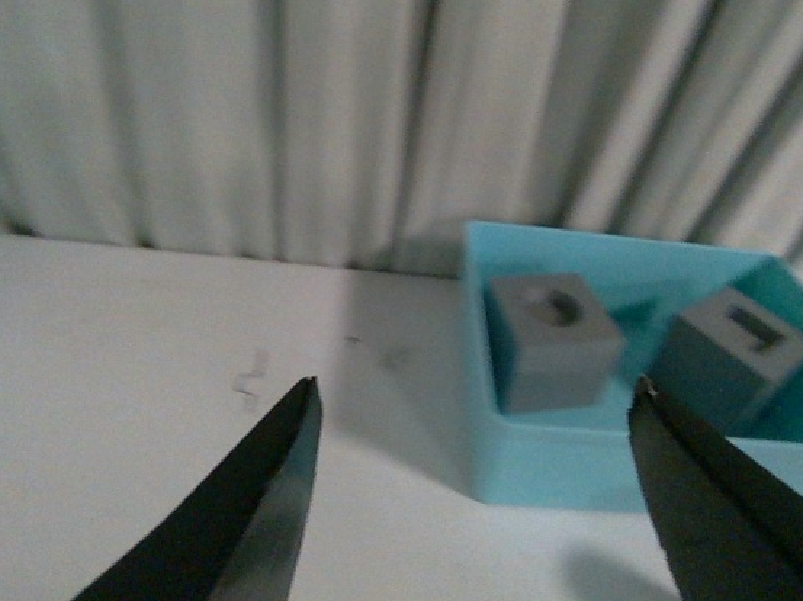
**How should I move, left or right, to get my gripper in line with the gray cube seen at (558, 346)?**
Right for the gray cube seen at (558, 346).

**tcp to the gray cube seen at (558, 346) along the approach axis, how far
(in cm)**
That'd be 27.6 cm.

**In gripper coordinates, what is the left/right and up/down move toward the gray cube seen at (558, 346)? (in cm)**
Go 10.6 cm to the right and 21.1 cm down.

